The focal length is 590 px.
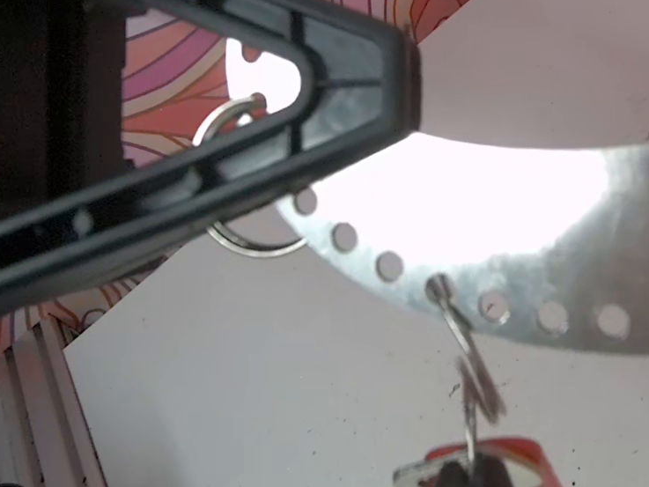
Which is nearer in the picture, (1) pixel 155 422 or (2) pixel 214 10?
(2) pixel 214 10

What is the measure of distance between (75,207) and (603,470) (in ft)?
1.201

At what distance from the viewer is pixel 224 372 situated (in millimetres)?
546

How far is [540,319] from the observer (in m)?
0.079

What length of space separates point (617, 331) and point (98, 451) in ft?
1.806

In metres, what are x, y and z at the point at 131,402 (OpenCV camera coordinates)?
(-0.152, 0.120, 0.575)

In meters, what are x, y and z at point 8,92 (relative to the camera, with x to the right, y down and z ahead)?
(-0.046, -0.023, 0.102)

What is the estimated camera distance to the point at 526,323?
0.260 feet

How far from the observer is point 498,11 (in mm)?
654

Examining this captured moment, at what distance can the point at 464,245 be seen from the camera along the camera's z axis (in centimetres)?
8.2

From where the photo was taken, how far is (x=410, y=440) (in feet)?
1.421

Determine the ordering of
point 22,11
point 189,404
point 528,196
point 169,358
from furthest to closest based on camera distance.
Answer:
point 169,358 > point 189,404 > point 22,11 > point 528,196

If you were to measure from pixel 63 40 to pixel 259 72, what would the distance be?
0.038m

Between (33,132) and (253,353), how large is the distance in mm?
447

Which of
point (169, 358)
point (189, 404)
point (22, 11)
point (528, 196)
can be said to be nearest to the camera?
point (528, 196)

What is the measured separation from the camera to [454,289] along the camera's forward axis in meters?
0.084

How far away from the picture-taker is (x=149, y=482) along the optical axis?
521mm

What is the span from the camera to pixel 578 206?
73 millimetres

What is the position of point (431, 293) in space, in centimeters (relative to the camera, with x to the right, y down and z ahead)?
(1.6, 0.7, 8.6)

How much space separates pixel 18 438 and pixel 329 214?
58.9 cm

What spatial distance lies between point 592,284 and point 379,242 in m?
0.031

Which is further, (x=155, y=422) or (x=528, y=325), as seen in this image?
(x=155, y=422)
